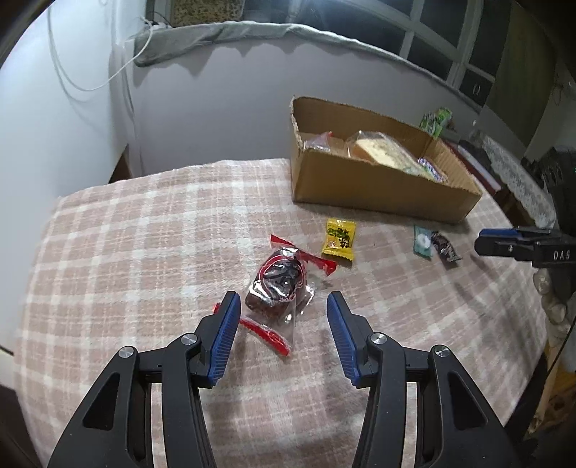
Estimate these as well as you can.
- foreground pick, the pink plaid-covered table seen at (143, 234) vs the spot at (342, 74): pink plaid-covered table seen at (143, 234)
